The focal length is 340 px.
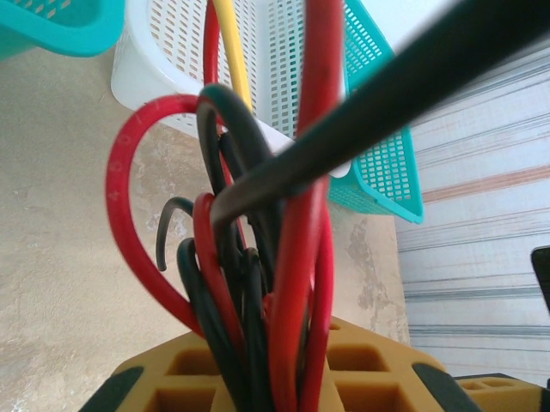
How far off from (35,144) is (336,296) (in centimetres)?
41.0

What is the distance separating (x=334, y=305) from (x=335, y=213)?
14.6cm

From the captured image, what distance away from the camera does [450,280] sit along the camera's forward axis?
2.372ft

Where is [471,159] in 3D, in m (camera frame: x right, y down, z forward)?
(0.452, -0.101, 0.750)

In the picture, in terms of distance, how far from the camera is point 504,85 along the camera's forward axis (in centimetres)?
74.0

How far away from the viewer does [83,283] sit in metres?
0.233

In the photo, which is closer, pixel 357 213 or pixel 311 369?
pixel 311 369

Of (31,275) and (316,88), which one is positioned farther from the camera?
(31,275)

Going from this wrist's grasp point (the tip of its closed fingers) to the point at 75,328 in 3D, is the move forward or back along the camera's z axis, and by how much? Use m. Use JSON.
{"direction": "forward", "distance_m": 0.129}

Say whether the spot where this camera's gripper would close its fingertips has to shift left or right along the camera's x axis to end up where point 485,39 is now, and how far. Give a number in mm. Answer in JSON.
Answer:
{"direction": "right", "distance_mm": 18}

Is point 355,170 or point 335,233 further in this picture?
point 335,233

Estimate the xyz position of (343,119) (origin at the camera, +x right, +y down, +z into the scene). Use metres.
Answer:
(0.008, -0.009, 0.037)

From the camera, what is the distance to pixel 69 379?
0.214 metres

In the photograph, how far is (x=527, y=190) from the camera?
67.2 centimetres

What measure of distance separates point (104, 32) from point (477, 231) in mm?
771

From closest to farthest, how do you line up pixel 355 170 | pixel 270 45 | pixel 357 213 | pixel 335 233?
pixel 355 170 < pixel 270 45 < pixel 335 233 < pixel 357 213

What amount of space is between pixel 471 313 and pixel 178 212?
66.3 centimetres

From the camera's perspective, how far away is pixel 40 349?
206 mm

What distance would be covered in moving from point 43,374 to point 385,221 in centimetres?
64.2

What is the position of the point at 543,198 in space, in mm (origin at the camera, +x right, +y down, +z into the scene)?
(537, -10, 653)

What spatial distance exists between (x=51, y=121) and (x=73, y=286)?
119mm

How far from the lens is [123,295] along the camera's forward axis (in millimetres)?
253

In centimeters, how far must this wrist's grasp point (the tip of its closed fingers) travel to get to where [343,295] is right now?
44.3

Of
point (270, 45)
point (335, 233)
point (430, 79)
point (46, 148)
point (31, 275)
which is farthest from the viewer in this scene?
point (335, 233)

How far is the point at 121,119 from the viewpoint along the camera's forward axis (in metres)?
0.282

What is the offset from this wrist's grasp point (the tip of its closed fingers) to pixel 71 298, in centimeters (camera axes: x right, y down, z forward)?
(-13.7, 3.0, 13.2)

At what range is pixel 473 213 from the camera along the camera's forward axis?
72.3 centimetres
